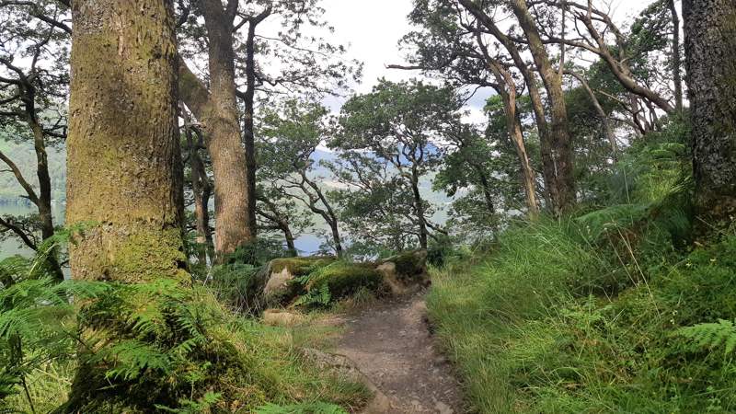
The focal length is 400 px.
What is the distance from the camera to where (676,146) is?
156 inches

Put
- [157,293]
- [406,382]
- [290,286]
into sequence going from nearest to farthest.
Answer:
[157,293] < [406,382] < [290,286]

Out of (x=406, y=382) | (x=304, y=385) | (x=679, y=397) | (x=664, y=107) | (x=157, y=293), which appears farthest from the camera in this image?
(x=664, y=107)

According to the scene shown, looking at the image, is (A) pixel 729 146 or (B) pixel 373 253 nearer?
(A) pixel 729 146

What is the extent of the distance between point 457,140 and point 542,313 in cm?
1788

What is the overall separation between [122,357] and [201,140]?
12675mm

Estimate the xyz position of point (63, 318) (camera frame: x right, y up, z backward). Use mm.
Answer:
(-1626, -598, -2156)

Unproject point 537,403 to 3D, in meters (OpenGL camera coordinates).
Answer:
(0.98, -1.13, -2.32)

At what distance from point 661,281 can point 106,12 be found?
3.95 meters

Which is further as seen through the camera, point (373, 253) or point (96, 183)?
point (373, 253)

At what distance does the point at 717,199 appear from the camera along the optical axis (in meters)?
2.77

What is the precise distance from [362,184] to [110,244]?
2122cm

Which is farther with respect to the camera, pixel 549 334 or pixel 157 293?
pixel 549 334

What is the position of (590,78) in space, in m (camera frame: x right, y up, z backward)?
(10.19, 5.89, -18.50)

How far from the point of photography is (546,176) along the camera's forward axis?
27.5 ft

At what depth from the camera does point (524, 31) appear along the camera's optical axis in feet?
27.3

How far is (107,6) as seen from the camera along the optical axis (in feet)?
8.31

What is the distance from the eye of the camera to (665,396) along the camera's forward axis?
75.1 inches

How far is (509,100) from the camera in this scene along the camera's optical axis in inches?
420

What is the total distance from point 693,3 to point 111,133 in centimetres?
418

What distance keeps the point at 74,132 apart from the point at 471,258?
5.56m

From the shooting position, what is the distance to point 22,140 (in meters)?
13.0

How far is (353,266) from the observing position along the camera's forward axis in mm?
6883
